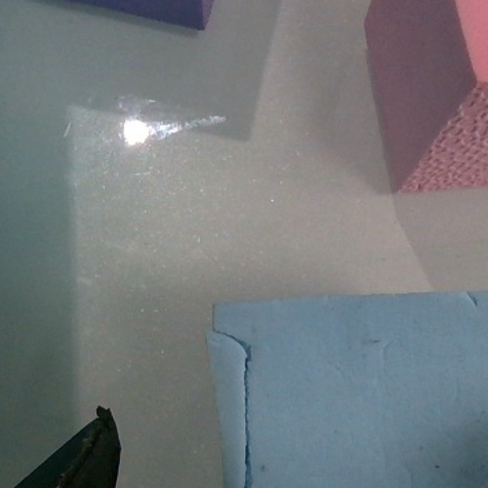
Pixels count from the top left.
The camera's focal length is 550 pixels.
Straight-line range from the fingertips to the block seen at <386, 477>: 1.6 centimeters.
